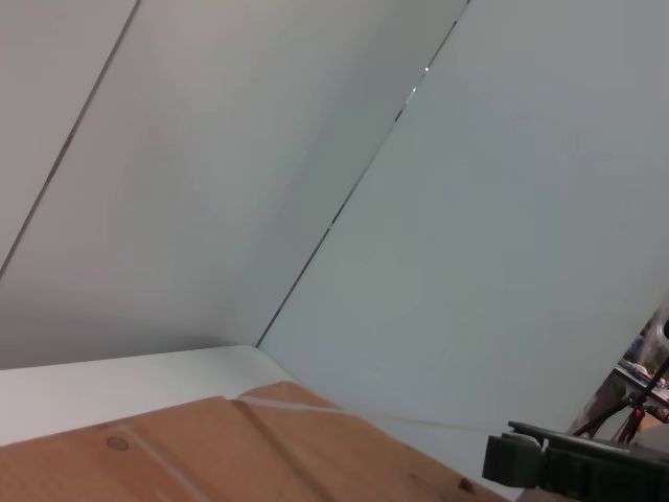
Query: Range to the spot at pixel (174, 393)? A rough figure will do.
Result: 72 centimeters
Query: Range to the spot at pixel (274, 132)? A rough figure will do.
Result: 75 centimeters
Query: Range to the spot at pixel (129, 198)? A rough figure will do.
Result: 68 centimeters
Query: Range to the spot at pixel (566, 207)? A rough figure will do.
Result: 75 centimeters
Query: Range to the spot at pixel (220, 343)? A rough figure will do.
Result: 91 centimeters
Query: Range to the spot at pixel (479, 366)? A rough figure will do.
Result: 79 centimeters
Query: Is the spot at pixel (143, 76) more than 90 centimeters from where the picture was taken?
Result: no
